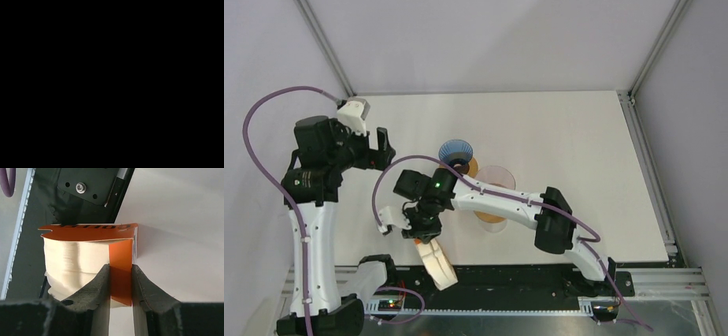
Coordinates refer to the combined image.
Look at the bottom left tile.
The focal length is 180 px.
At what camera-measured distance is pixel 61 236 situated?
0.172m

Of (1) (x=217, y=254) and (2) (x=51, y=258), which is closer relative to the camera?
(2) (x=51, y=258)

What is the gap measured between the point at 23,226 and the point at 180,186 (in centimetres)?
23.6

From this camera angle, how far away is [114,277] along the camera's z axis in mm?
135

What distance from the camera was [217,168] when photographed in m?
0.211

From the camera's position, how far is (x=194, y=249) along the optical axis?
0.245 metres

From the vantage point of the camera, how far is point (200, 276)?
0.255 meters

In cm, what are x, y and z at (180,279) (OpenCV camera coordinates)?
(9.9, 4.0, 26.2)

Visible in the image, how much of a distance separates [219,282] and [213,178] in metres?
0.143

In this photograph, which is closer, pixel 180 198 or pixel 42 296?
pixel 180 198

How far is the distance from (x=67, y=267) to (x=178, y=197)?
0.547 ft

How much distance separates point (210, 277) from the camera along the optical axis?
0.252 metres

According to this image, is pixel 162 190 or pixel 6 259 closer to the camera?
pixel 162 190

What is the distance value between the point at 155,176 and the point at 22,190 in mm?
190

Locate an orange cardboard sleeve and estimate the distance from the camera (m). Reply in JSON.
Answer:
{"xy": [121, 251], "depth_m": 0.132}

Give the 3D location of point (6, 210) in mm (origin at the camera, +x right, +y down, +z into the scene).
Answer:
(-162, -64, 286)

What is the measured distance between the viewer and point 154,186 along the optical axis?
232 millimetres

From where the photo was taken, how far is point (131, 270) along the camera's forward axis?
130 mm
